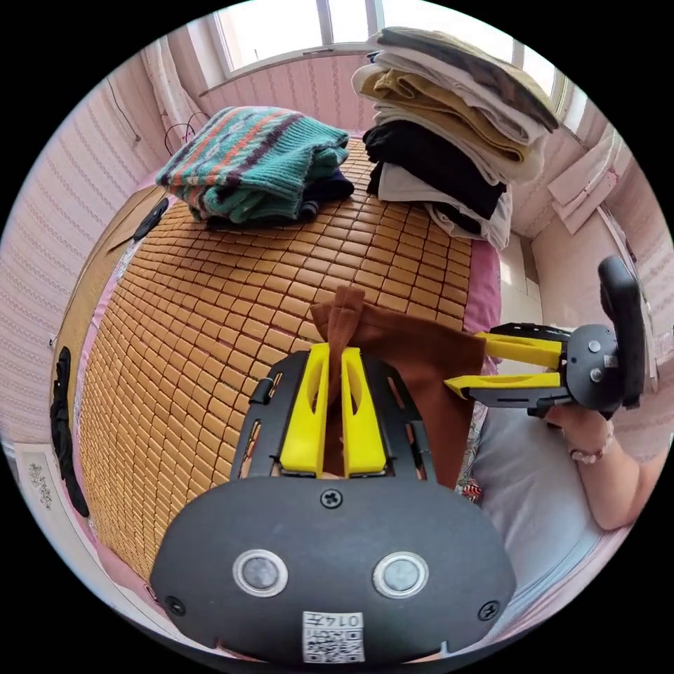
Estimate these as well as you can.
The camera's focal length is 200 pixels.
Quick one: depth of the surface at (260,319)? 25.8 cm
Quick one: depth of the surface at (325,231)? 28.7 cm
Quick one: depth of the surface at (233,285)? 27.8 cm
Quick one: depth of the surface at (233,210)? 23.7 cm
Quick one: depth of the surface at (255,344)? 25.0 cm
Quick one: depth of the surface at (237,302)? 26.9 cm
